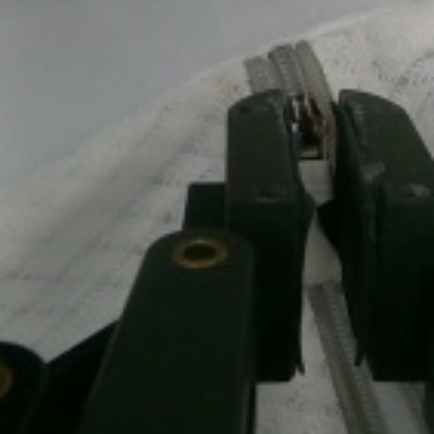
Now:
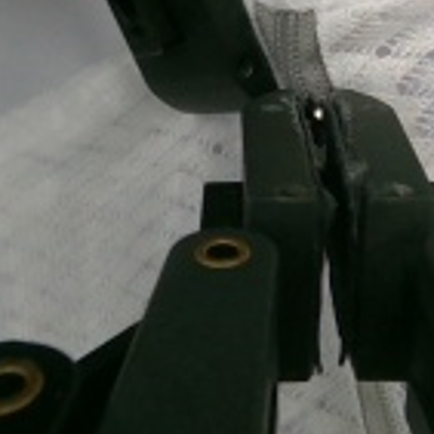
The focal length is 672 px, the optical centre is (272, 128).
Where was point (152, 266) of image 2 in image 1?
hidden
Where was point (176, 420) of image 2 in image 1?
on the gripper
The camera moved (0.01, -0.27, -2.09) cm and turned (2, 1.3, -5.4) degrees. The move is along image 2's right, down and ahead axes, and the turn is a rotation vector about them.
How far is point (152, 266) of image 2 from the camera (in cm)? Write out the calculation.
Match in image 1: hidden, so can't triangulate
Depth ~ 14.1 cm
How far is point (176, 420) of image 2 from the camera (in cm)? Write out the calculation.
Match in image 1: it moves with the camera, so can't triangulate
Depth ~ 4.9 cm
